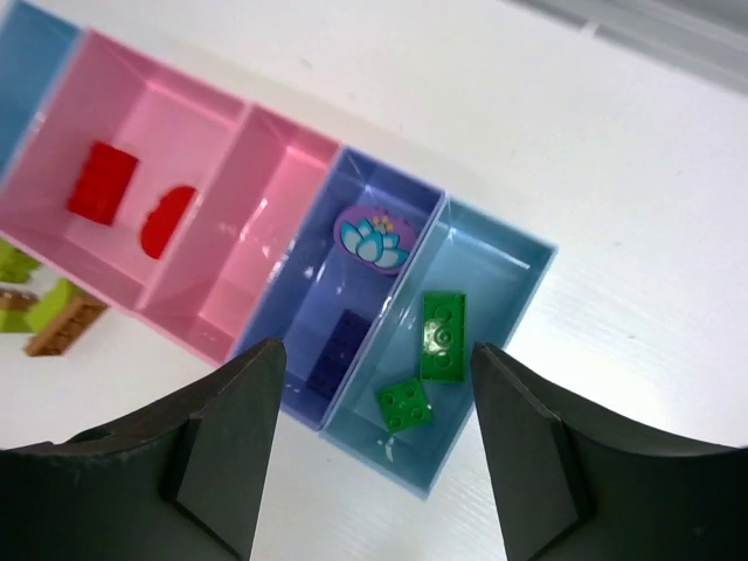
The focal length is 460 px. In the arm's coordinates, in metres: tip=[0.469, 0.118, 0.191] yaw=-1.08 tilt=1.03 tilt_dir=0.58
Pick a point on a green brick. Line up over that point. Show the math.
Green brick: at (442, 350)
Going straight down, the gripper lands at: (418, 358)
Gap right in the picture ≈ 0.018 m
Gap up in the picture ≈ 0.006 m
Picture right, in the arm's axes = (cos(yaw), sin(yaw)) = (cos(-1.08), sin(-1.08)) = (0.471, -0.882)
Picture up, in the arm's axes = (-sin(yaw), cos(yaw)) = (0.882, 0.471)
Move = gap right × picture right + gap up × picture up = 0.018 × (0.471, -0.882) + 0.006 × (0.882, 0.471) = (0.014, -0.013) m
Target = tip + move = (0.469, 0.118) + (0.014, -0.013) = (0.483, 0.105) m
Length of the move = √(0.014² + (-0.013)²) = 0.019 m
Lined up already (within 0.02 m)? 0.019 < 0.02, so yes
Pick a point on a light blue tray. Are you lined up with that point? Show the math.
Light blue tray: at (37, 41)
Going straight down, the gripper lands at: (418, 358)
Gap right in the picture ≈ -0.307 m
Gap up in the picture ≈ 0.264 m
Picture right, in the arm's axes = (cos(yaw), sin(yaw)) = (cos(-1.08), sin(-1.08)) = (0.471, -0.882)
Picture up, in the arm's axes = (-sin(yaw), cos(yaw)) = (0.882, 0.471)
Move = gap right × picture right + gap up × picture up = -0.307 × (0.471, -0.882) + 0.264 × (0.882, 0.471) = (0.088, 0.395) m
Target = tip + move = (0.469, 0.118) + (0.088, 0.395) = (0.557, 0.513) m
Length of the move = √(0.088² + 0.395²) = 0.405 m
Lined up (within 0.02 m)? 0.405 ≥ 0.02, so no
